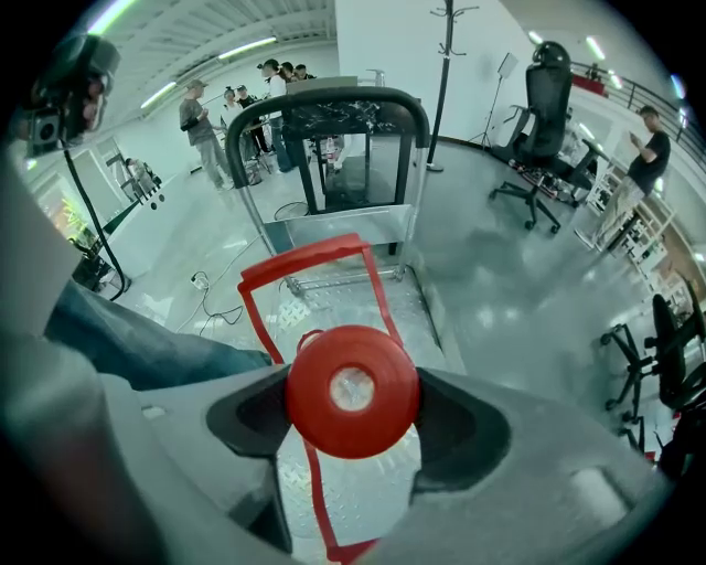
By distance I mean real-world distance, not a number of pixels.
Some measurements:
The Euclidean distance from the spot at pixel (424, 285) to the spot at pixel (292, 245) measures 53.4 centimetres.
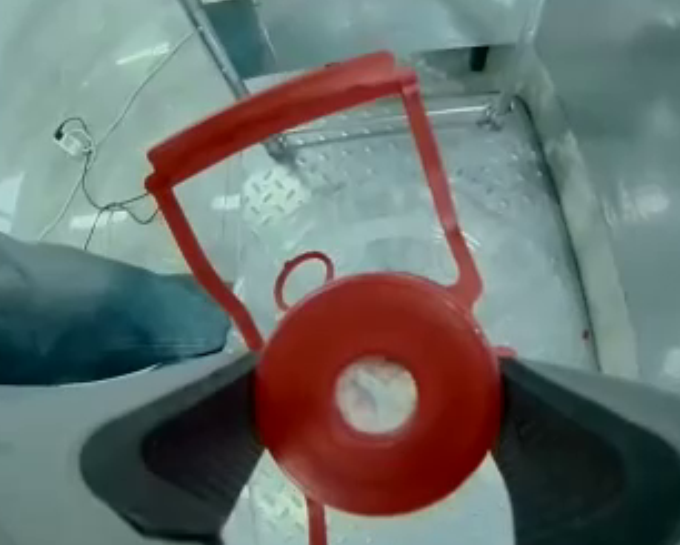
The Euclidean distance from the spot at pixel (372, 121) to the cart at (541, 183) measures 36.3 centimetres.
